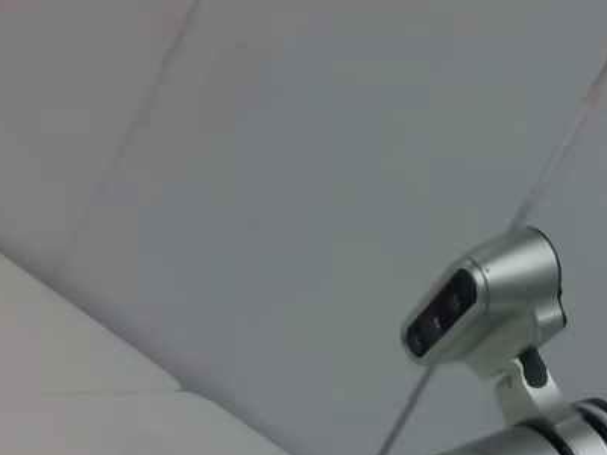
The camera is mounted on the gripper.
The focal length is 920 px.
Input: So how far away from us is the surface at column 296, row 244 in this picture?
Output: around 34.3 inches
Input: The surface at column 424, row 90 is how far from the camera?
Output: around 33.3 inches
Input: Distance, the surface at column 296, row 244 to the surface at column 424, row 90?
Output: around 7.2 inches
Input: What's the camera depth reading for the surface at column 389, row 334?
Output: around 32.6 inches
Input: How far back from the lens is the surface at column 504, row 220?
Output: around 31.7 inches
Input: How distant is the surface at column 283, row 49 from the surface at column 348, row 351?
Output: around 11.7 inches
